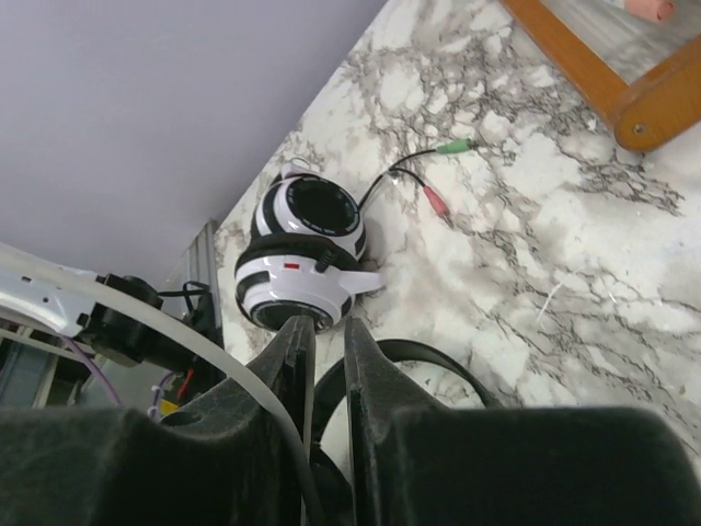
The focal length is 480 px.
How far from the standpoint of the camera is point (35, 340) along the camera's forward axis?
93.69 inches

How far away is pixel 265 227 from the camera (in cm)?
37.9

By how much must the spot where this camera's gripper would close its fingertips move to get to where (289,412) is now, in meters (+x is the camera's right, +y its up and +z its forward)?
(-0.005, -0.008, -0.060)

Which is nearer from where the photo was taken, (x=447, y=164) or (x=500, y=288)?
(x=500, y=288)

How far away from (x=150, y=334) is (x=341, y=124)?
0.338 m

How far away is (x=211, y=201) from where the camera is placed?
2.632 feet

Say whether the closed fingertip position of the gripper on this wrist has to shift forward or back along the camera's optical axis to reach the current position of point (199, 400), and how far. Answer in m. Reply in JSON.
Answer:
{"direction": "back", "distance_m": 0.066}

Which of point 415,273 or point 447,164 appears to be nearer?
point 415,273

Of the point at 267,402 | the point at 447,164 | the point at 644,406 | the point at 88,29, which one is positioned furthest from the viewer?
the point at 88,29

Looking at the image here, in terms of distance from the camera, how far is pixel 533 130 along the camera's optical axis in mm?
340

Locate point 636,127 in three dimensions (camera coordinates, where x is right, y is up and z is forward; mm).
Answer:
(152, 72, 252)

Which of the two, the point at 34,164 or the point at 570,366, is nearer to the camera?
the point at 570,366

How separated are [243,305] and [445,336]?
0.546 ft

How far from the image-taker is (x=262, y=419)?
7.2 centimetres

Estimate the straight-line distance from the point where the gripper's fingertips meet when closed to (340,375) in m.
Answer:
0.187

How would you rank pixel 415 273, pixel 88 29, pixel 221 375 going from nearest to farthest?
pixel 415 273 < pixel 221 375 < pixel 88 29

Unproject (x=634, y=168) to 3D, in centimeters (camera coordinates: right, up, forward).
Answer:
(16.1, 5.4, 26.9)

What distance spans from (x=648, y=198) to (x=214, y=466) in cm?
27.6

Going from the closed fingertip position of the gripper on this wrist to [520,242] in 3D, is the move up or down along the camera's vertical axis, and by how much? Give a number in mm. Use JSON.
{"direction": "up", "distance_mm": 33}

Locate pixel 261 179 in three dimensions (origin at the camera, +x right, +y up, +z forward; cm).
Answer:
(-13.6, 12.8, 72.4)

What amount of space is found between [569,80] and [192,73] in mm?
554

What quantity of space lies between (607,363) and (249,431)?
22.2cm

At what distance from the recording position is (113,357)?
0.530 m

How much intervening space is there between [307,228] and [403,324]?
10.5 centimetres

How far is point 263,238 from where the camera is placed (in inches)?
14.23

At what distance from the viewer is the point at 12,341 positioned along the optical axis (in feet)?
7.885

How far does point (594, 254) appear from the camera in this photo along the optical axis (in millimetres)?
263
